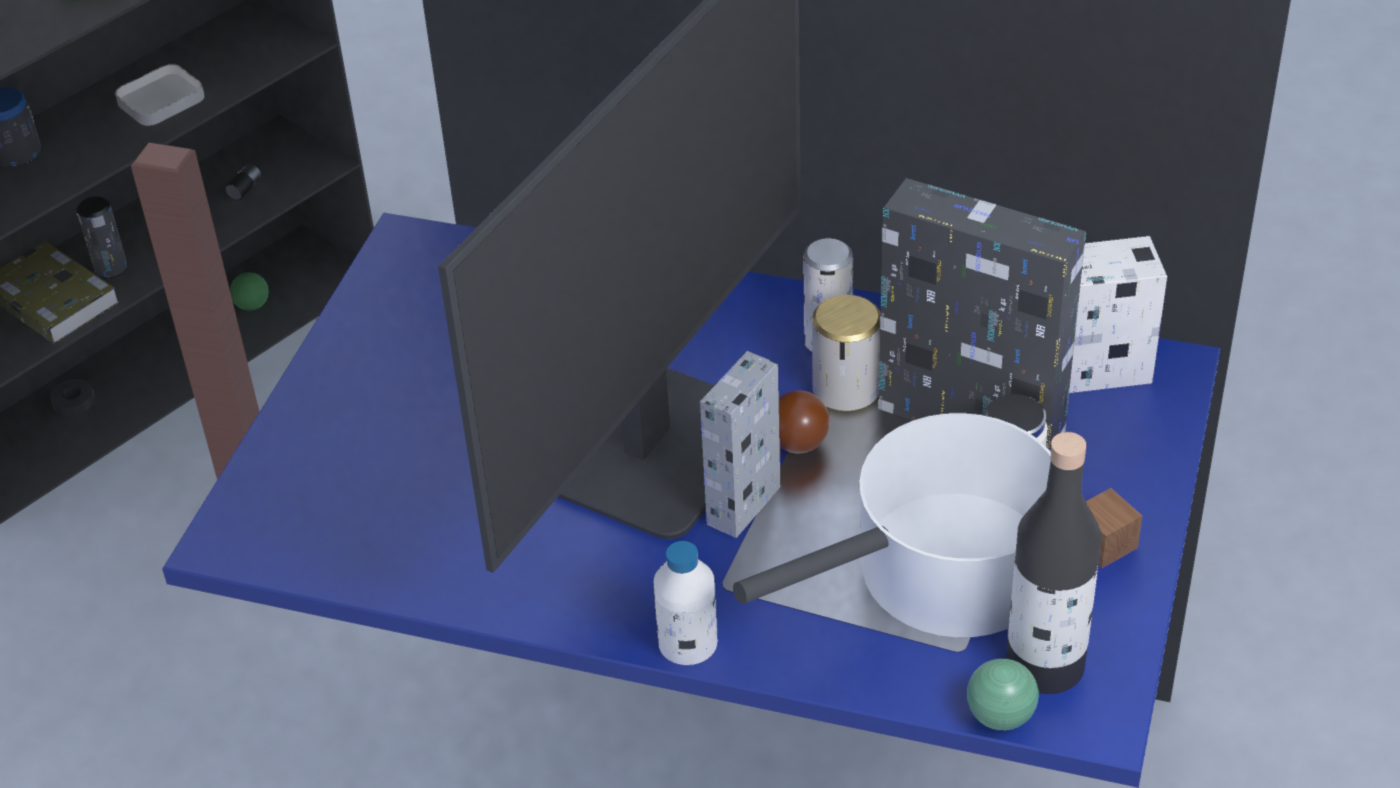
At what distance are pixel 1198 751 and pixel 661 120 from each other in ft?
4.913

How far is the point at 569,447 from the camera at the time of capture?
215.9 centimetres

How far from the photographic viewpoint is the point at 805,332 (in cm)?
246.7

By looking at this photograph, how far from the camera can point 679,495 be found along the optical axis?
231.2cm

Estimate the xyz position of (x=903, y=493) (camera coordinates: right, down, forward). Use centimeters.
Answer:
(21.0, 10.3, 228.4)

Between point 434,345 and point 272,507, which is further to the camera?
point 434,345

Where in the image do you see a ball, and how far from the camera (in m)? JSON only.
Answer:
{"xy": [1002, 694], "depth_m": 2.044}

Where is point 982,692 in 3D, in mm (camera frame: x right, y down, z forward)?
(262, 277, 2052)

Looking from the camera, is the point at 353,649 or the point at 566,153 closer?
the point at 566,153

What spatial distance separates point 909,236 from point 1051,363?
0.193m

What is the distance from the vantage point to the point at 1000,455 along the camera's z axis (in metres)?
2.249

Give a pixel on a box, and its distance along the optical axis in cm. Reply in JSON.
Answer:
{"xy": [975, 306], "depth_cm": 223.5}

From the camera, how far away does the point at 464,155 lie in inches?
113.33

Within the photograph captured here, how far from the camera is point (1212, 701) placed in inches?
126.40

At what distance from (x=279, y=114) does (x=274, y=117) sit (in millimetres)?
11

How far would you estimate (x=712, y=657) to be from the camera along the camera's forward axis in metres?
2.166

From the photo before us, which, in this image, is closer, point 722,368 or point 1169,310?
point 722,368

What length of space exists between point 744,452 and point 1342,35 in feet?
8.587

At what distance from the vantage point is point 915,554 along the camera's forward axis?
6.899ft
